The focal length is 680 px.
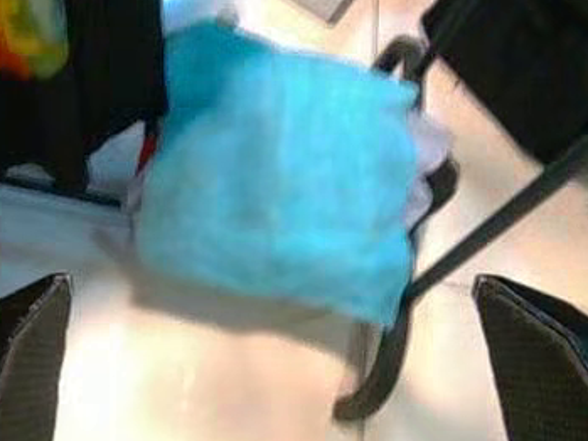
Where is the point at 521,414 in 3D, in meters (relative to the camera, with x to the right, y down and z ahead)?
(0.033, 0.029, 0.105)

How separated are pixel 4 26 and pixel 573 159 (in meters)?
0.451

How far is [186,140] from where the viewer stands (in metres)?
0.684

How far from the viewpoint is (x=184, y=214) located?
0.688m

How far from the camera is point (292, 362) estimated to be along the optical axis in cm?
79.7

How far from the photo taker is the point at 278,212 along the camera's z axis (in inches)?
26.54

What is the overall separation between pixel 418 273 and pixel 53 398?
2.523ft

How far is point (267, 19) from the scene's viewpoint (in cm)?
93.6

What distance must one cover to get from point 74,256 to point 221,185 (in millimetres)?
224

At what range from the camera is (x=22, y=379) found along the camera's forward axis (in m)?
0.086

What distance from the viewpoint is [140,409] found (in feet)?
2.394

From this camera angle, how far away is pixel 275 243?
68.1 centimetres

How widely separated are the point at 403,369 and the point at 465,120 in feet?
1.225

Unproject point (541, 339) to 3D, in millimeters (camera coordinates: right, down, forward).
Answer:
(33, 16, 97)

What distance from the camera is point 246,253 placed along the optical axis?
0.694m

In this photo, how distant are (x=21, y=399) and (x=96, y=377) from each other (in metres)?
0.687

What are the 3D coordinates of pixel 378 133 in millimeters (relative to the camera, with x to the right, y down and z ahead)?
(86, -91, 724)

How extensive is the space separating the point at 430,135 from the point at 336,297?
0.215 metres
